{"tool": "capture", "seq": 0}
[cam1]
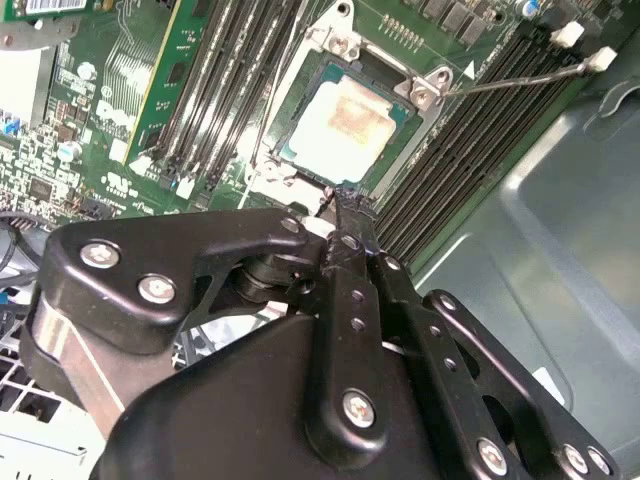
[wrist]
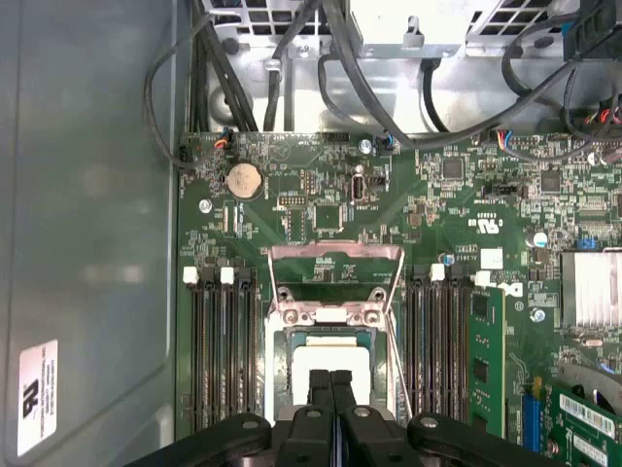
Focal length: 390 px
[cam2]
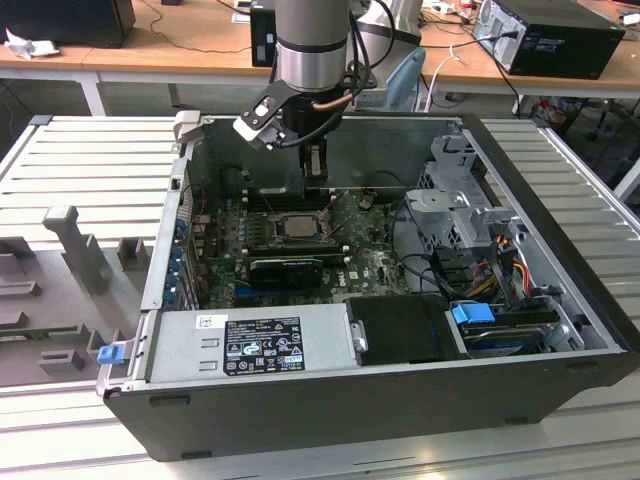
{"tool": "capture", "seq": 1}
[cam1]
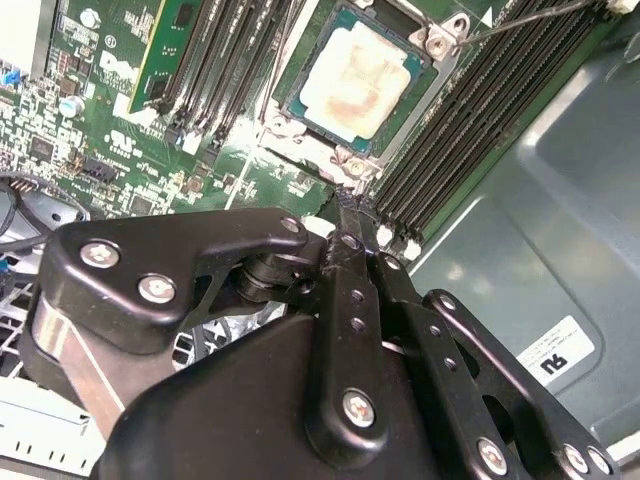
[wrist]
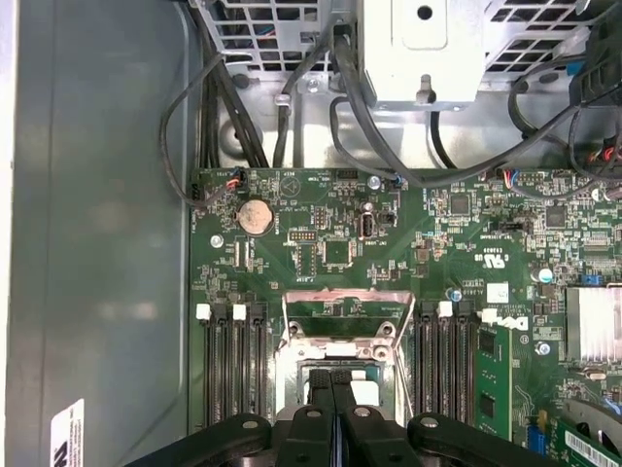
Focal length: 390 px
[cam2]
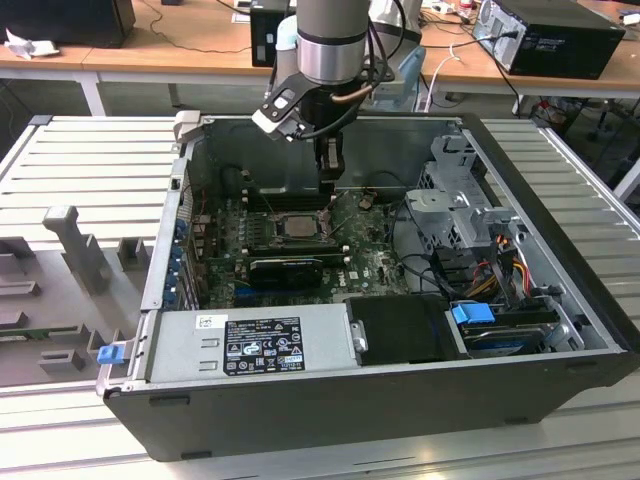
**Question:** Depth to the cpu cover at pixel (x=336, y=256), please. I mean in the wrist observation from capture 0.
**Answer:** About 22.6 cm

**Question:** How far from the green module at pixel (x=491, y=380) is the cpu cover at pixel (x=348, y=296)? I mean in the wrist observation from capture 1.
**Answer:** About 8.9 cm

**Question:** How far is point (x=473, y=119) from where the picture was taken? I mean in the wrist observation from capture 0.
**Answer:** About 24.2 cm

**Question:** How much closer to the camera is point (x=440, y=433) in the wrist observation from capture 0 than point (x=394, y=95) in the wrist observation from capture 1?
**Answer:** 4.9 cm

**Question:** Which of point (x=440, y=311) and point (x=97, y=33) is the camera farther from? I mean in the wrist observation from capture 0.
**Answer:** Point (x=440, y=311)

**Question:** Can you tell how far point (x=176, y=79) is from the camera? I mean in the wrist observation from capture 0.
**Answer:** About 22.6 cm

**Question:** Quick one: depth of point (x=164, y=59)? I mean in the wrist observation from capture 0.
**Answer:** About 19.8 cm

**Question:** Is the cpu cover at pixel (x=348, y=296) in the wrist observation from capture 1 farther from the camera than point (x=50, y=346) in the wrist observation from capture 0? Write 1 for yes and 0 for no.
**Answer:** 1

